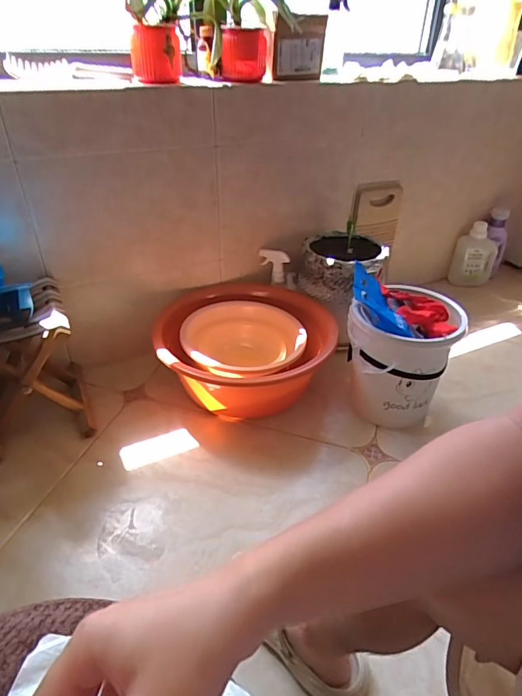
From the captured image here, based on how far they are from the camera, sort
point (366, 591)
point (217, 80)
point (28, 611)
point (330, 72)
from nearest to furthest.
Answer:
1. point (366, 591)
2. point (28, 611)
3. point (217, 80)
4. point (330, 72)

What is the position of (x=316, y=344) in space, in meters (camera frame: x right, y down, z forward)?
(0.142, -0.009, 1.134)

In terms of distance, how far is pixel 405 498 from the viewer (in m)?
0.271

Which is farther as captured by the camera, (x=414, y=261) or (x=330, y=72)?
(x=414, y=261)

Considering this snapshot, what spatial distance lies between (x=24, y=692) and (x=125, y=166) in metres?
0.969

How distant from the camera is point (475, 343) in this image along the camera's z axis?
1.370m

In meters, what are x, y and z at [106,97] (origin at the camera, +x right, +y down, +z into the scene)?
(-0.317, -0.515, 0.914)

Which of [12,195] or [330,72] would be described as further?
[330,72]

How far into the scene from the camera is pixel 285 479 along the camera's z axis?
0.952m

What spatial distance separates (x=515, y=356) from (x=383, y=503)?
126.7 centimetres

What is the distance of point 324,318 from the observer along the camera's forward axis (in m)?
1.186

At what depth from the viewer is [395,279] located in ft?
5.311

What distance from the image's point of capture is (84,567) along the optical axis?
0.786 m

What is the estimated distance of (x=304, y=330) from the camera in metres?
1.155

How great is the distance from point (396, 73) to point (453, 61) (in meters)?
0.255

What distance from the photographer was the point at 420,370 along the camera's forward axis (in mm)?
960

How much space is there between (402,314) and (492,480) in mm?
706

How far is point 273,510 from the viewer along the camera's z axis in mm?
888

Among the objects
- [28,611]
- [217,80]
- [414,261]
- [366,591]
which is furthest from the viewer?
[414,261]

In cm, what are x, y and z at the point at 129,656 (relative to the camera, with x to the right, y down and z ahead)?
(-6.4, 15.1, 21.8)

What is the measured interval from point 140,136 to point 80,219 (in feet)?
0.769

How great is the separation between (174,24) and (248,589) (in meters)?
1.126
